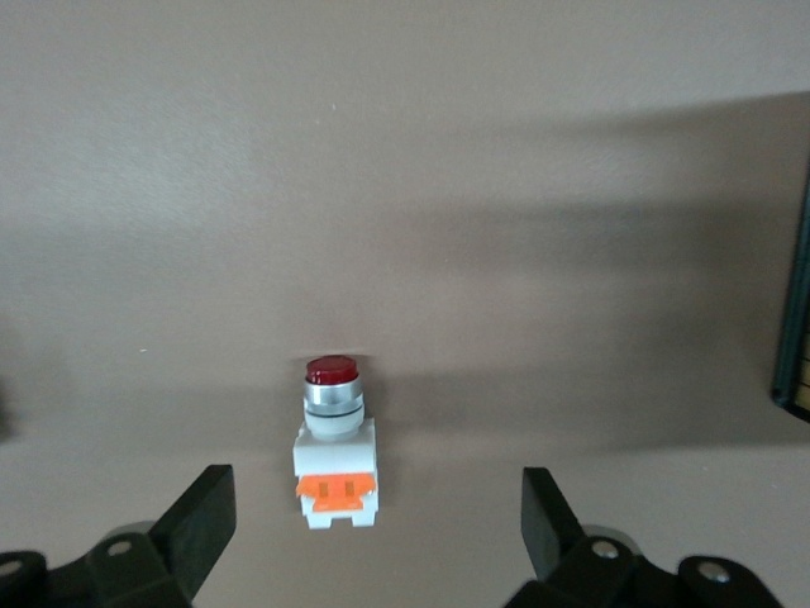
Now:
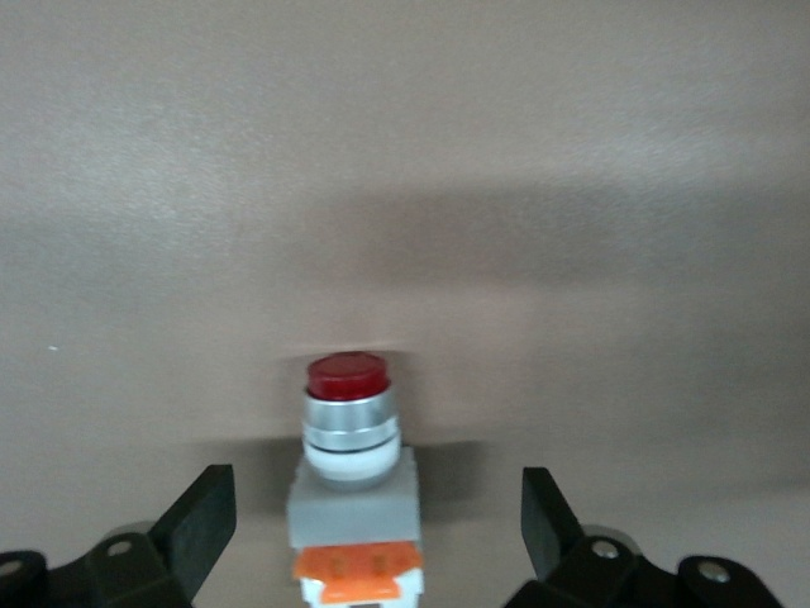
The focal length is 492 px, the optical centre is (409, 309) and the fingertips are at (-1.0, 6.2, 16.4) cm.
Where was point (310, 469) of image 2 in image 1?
[307, 426]
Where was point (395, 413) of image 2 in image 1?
[361, 393]
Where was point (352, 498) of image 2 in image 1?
[333, 445]
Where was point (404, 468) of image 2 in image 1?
[366, 427]
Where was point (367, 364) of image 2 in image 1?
[344, 363]
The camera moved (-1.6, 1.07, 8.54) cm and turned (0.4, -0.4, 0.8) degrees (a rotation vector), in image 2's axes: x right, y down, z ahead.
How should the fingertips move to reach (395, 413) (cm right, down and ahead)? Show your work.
Match in image 1: (361, 393)
Lens distortion: small
Without the rotation = (361, 393) rotated by (-0.4, 0.4, -0.8) degrees = (366, 397)
Parallax in x = 366 − 395 = -29 px
Pixels from centre = 366 − 409 = -43 px
Depth = (focal length × move right − pixels from centre × move ahead) ÷ parallax = (492 × (-1.6) − (-43) × 8.54) ÷ (-29) = (-787.2 − (-367.22)) ÷ (-29) = -419.98 ÷ (-29) = 14.5 cm
Right of the camera = (x − centre x) × depth ÷ focal length = (395 − 409) × 14.5 ÷ 492 = -0.4 cm
Down from the camera = (y − centre y) × depth ÷ focal length = (413 − 309) × 14.5 ÷ 492 = 3.1 cm
Offset = (right, down, depth) − fingertips = (-0.4, 3.1, 14.5) − (-1.0, 6.2, 16.4) = (0.6, -3.1, -1.9) cm
Between the fingers? no
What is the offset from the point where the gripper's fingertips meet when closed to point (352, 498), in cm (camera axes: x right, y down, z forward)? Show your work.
Match in image 1: (333, 445)
Lens distortion: small
Without the rotation = (333, 445) rotated by (-0.4, 0.4, -0.8) degrees = (338, 450)
Parallax in y = 450 − 498 = -48 px
Pixels from centre = 450 − 309 = 141 px
Depth = (focal length × move down − pixels from centre × move ahead) ÷ parallax = (492 × 1.07 − 141 × 8.54) ÷ (-48) = (526.44 − 1204.14) ÷ (-48) = -677.7 ÷ (-48) = 14.1 cm
Right of the camera = (x − centre x) × depth ÷ focal length = (352 − 409) × 14.1 ÷ 492 = -1.6 cm
Down from the camera = (y − centre y) × depth ÷ focal length = (498 − 309) × 14.1 ÷ 492 = 5.4 cm
Offset = (right, down, depth) − fingertips = (-1.6, 5.4, 14.1) − (-1.0, 6.2, 16.4) = (-0.6, -0.8, -2.3) cm
Between the fingers? maybe
